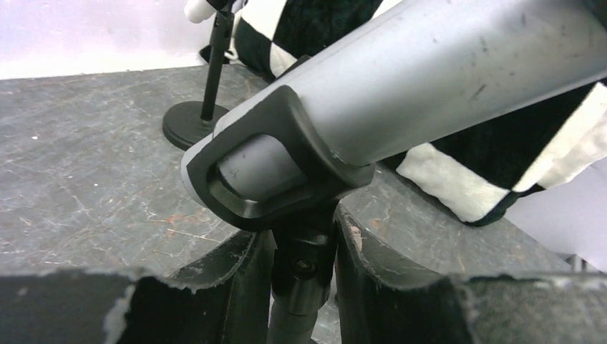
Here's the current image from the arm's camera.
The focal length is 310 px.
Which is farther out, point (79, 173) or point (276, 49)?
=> That would be point (276, 49).
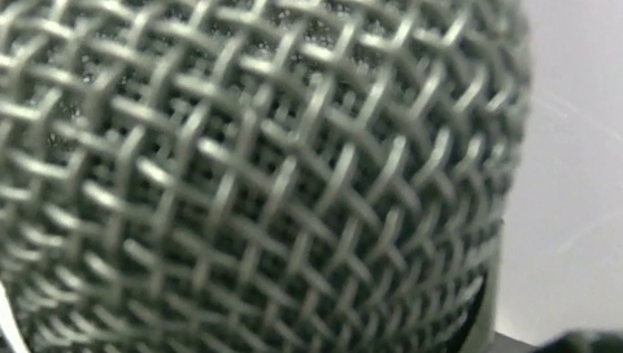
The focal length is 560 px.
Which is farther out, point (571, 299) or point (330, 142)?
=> That would be point (571, 299).
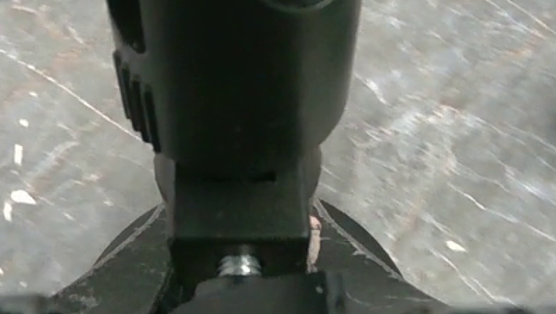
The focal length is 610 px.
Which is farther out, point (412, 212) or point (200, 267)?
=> That would be point (412, 212).
